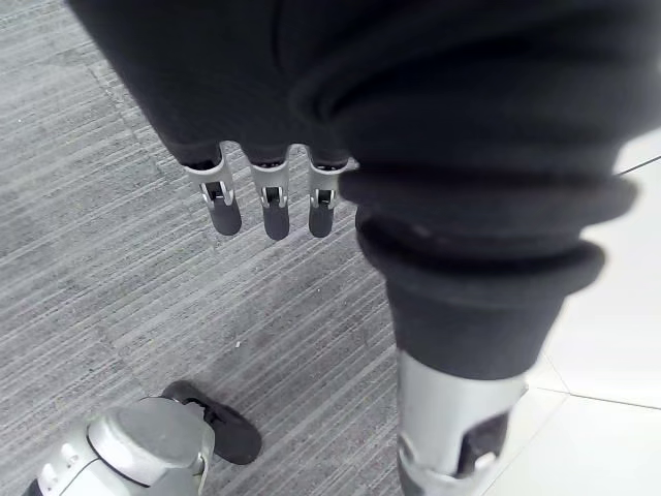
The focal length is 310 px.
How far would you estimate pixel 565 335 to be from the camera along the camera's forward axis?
0.563 m

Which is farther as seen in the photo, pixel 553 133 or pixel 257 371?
pixel 257 371

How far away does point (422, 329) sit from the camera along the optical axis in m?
0.066

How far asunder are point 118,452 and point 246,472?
0.381 m

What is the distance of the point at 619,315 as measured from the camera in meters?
0.453

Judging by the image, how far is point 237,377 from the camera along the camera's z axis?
1.718 feet

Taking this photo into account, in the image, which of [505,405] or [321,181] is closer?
[505,405]

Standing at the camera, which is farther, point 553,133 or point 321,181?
point 321,181

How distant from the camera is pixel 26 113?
0.510 meters

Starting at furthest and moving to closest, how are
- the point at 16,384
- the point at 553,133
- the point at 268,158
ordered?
the point at 16,384
the point at 268,158
the point at 553,133

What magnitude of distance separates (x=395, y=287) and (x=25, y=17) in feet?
2.806

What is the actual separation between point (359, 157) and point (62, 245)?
61.4cm

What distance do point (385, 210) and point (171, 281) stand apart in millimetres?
544

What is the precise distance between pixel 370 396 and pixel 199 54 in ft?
1.958

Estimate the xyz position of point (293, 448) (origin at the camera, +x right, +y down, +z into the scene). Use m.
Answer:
(-0.078, 0.325, 0.530)

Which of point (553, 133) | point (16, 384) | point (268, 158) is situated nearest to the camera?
point (553, 133)

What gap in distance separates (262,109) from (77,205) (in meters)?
0.599

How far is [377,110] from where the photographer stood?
2.19 inches

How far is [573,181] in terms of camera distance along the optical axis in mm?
54

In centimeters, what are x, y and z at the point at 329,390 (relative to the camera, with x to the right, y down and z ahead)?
(-1.8, 23.7, 55.7)

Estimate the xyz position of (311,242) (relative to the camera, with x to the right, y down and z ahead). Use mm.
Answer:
(-53, -28, 585)

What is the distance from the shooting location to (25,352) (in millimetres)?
459

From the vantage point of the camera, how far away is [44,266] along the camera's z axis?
48.3 centimetres
